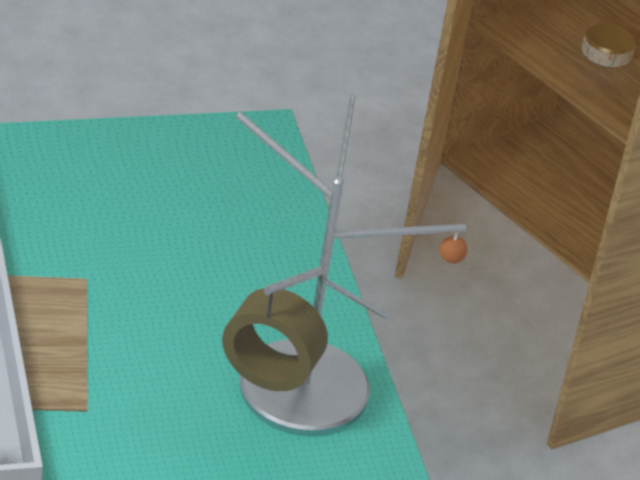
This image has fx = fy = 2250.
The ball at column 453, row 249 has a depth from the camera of 2.4m.
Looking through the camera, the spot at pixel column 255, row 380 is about 2.4m away.
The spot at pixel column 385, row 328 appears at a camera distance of 3.6m.
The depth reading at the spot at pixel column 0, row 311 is 2.5m.
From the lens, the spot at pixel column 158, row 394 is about 2.5m away.
